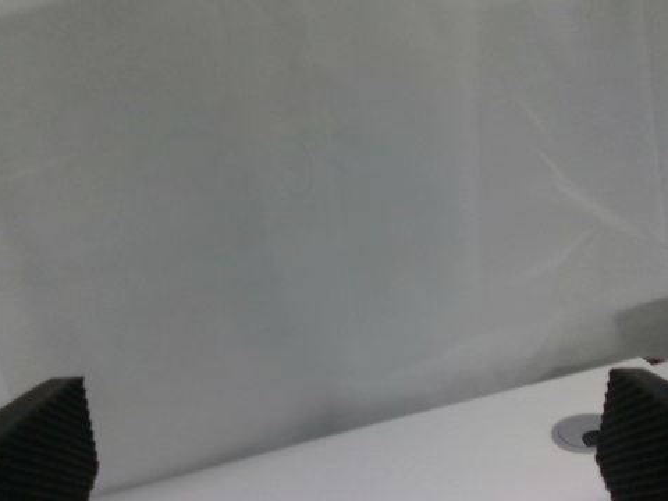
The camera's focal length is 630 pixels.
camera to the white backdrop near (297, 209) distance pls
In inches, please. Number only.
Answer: 23.0
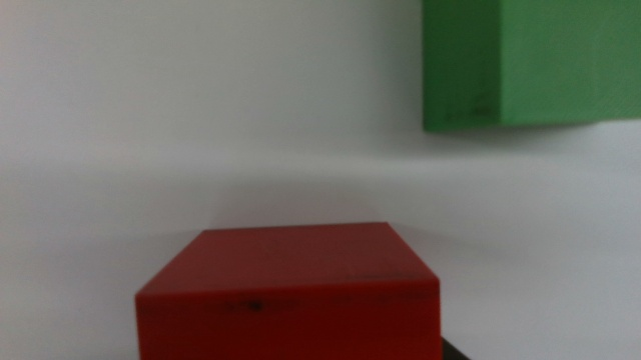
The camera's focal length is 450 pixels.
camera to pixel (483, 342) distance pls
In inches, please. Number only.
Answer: 5.5
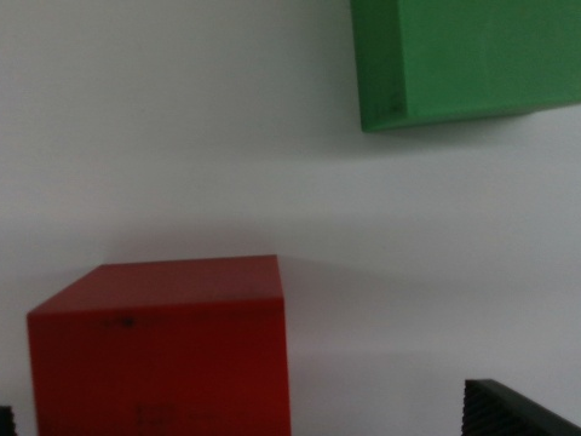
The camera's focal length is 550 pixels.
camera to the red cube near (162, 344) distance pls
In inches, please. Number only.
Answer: 4.3
